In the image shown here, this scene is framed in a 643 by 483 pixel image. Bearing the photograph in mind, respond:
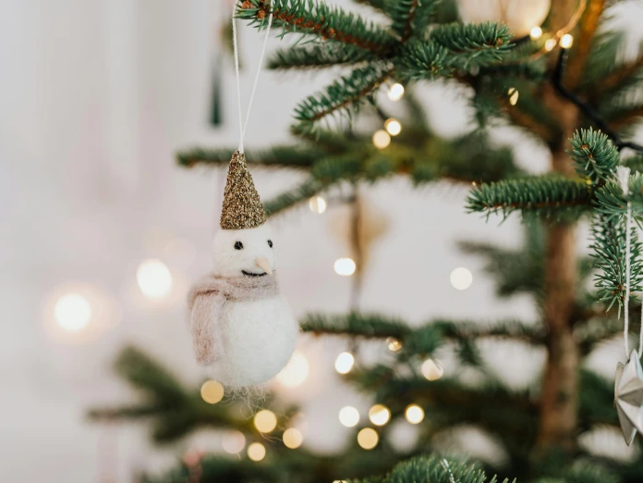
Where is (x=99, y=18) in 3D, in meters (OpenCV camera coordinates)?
(-0.52, -0.52, 1.39)

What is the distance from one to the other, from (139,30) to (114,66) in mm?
122

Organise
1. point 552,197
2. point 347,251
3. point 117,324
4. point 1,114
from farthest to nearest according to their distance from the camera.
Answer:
point 117,324
point 1,114
point 347,251
point 552,197

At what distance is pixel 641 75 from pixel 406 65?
317 millimetres

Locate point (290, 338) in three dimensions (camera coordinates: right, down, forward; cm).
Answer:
(-2, 7, 42)

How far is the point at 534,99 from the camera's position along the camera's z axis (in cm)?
62

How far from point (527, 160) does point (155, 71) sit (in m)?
0.92

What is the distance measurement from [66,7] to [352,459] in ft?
3.89

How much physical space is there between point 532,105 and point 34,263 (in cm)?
113

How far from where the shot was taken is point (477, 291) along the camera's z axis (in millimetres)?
1426

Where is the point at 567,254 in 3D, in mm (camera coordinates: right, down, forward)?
(267, 15, 649)

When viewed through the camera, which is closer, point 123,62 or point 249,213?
point 249,213

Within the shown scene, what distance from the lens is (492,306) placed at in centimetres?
140

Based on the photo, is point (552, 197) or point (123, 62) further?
point (123, 62)

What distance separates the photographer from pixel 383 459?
0.67 metres

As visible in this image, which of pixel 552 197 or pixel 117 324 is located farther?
pixel 117 324

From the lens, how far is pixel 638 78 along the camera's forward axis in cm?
60

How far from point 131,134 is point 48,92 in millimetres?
218

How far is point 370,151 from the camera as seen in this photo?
0.63 metres

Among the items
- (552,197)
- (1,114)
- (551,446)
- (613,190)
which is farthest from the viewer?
(1,114)

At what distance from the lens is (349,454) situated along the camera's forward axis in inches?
28.7

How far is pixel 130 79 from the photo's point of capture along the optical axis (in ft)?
4.81

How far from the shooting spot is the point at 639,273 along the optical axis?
0.38 meters
